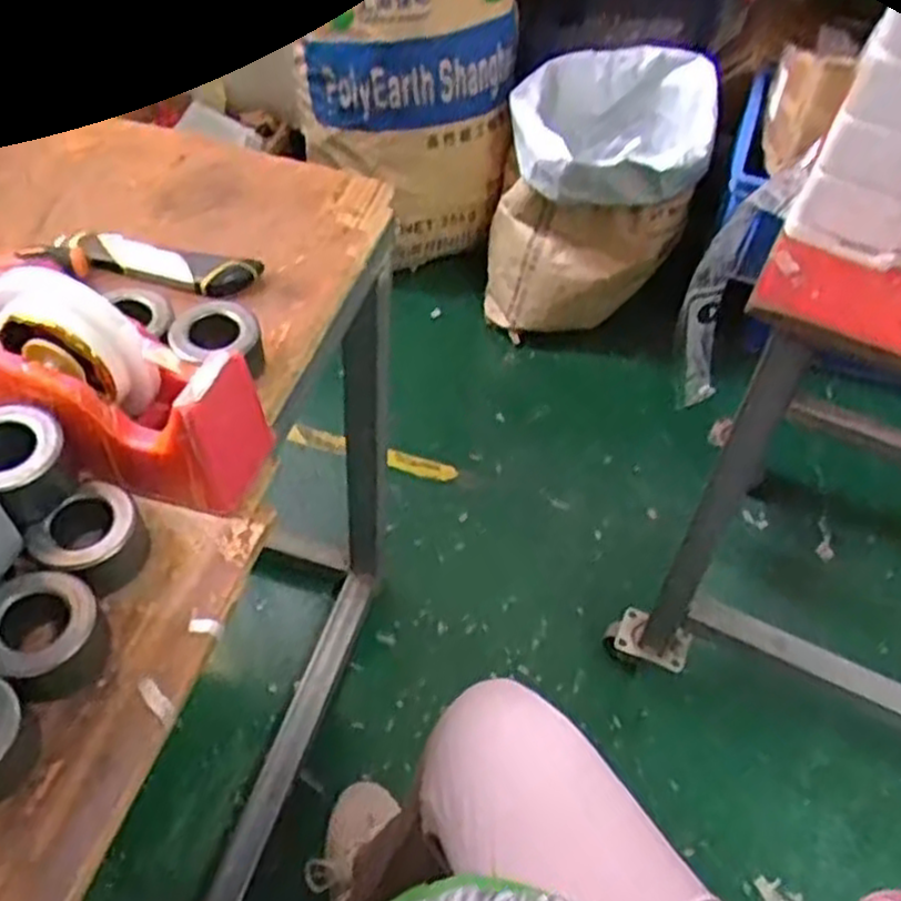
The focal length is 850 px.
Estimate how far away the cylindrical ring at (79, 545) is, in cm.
49.8
